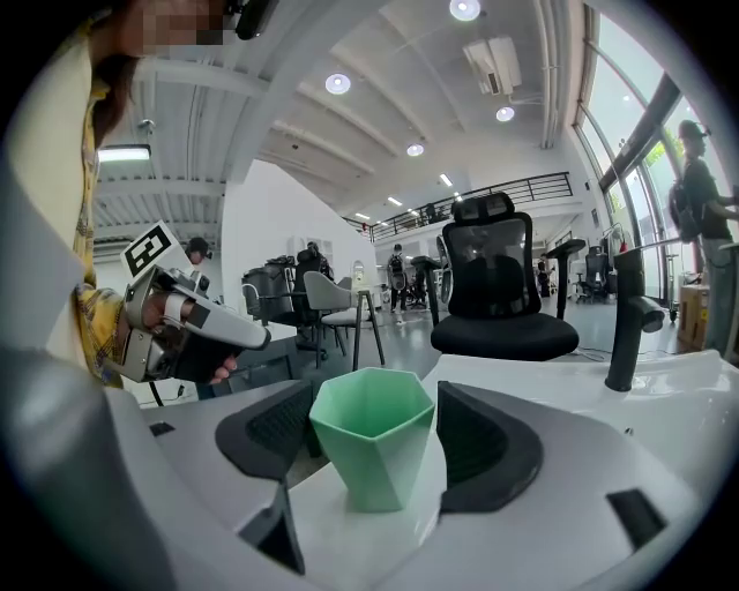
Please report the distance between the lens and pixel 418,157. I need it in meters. 4.819m.
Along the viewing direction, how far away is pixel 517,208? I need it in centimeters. 372.0cm.
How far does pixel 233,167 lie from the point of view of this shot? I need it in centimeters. 156.0cm.
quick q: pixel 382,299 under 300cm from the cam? No.
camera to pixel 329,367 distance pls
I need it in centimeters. 147.8cm.
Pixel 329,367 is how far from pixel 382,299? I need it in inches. 153.7in.
